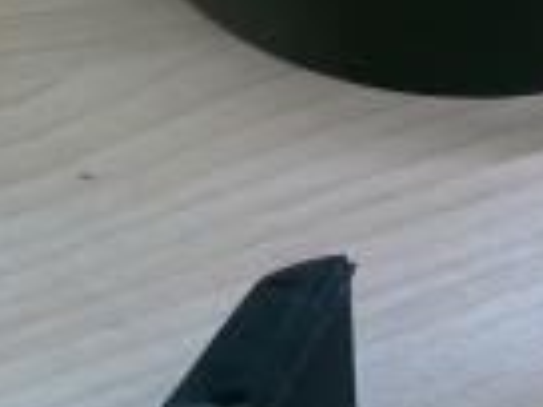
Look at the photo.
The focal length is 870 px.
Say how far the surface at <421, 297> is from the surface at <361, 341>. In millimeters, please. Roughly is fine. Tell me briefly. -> Approximately 13 mm.
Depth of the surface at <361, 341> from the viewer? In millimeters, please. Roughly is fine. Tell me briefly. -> 143 mm.
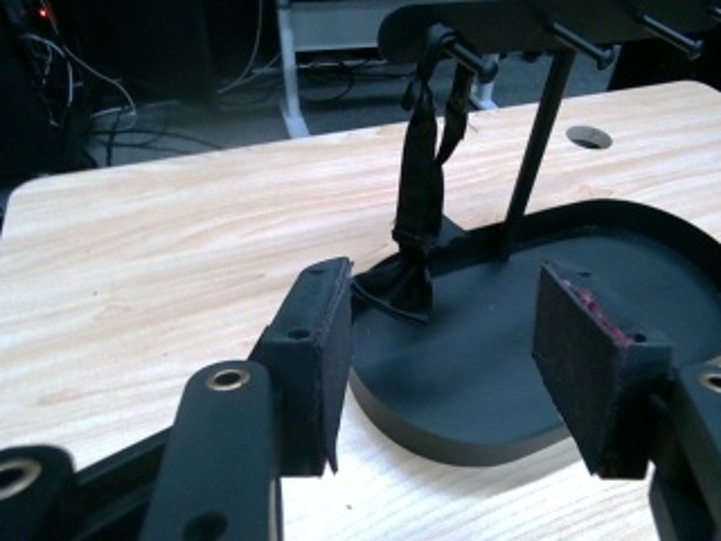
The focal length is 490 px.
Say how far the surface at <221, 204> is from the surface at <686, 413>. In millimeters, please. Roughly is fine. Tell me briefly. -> Approximately 402 mm.
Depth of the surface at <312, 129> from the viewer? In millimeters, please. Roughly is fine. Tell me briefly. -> 1683 mm.
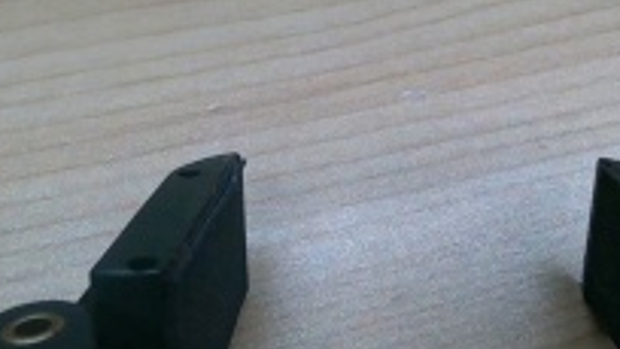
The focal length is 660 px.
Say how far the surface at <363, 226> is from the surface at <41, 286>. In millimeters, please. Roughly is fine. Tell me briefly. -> Approximately 54 mm.
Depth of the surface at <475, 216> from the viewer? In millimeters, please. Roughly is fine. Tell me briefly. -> 113 mm.
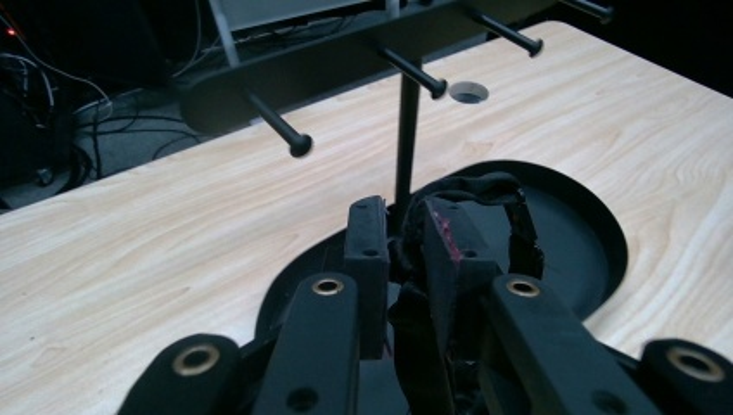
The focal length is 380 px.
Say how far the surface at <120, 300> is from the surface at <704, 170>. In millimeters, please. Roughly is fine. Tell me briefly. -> Approximately 549 mm.
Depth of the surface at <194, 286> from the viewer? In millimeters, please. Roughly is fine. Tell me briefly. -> 306 mm.
